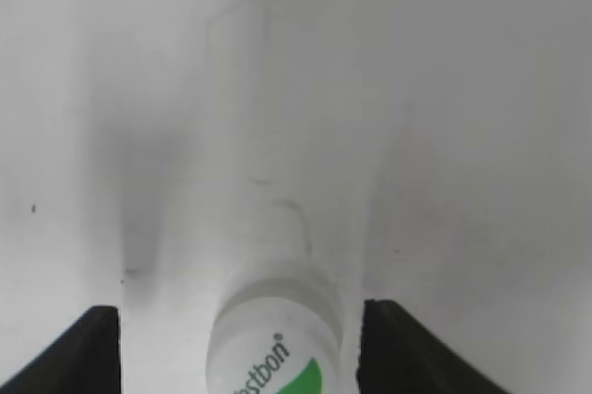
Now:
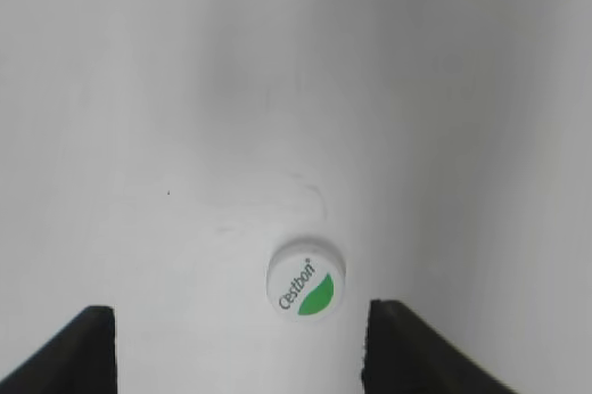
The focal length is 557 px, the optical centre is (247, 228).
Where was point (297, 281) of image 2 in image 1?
[259, 371]
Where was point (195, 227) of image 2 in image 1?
[80, 271]
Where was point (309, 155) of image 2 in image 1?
[280, 148]
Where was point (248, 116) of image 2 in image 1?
[165, 75]
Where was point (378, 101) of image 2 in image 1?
[413, 48]
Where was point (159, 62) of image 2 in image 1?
out of view
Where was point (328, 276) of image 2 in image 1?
[313, 362]
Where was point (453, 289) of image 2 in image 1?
[521, 371]
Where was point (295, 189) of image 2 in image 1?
[255, 208]
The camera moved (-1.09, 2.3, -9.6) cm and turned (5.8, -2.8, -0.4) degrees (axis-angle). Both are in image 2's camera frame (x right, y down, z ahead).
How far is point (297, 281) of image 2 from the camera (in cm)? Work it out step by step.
Match in image 1: (259, 371)
Lens distortion: small
Without the rotation = (259, 371) rotated by (-5.8, 2.8, 0.4) degrees = (286, 434)
Shift in y = 434 - 281 = 153 px
Pixels from centre = 434 - 228 = 206 px
Depth = (focal length · move down - pixels from centre · move ahead) / shift = (557 · 2.3 - 206 · (-9.6)) / 153 = (1281.1 - (-1977.6)) / 153 = 3258.7 / 153 = 21.3 cm
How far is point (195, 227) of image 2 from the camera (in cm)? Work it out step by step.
Match in image 1: (80, 271)
Lens distortion: small
Without the rotation = (80, 271) rotated by (-5.8, 2.8, 0.4) degrees = (107, 326)
Shift in y = 326 - 227 = 99 px
Pixels from centre = 326 - 228 = 98 px
Depth = (focal length · move down - pixels from centre · move ahead) / shift = (557 · 2.3 - 98 · (-9.6)) / 99 = (1281.1 - (-940.8)) / 99 = 2221.9 / 99 = 22.4 cm
